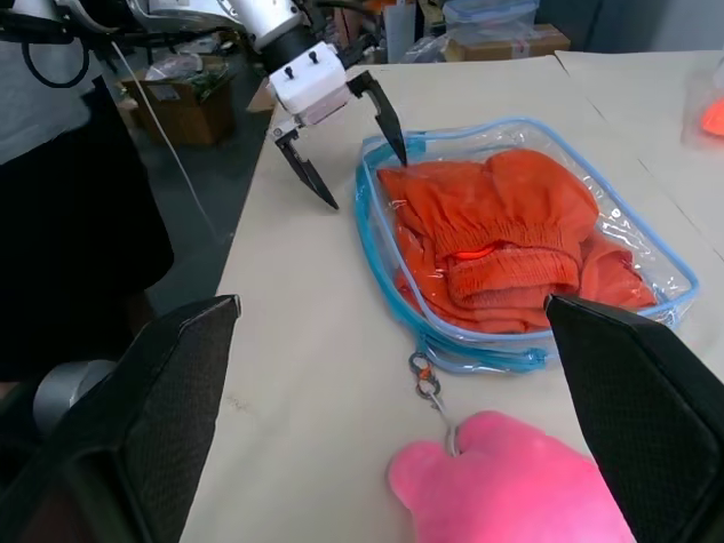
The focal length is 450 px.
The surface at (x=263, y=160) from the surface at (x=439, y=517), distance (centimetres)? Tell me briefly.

Roughly 40.0cm in a straight line.

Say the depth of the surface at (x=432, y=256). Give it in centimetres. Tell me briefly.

Looks like 32.6cm.

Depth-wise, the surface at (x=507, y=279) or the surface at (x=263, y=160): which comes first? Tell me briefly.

The surface at (x=507, y=279) is closer.

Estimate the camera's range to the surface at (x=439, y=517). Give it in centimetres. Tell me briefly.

Maybe 19.0cm.

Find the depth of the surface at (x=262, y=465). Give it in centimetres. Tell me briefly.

The depth is 25.1cm.

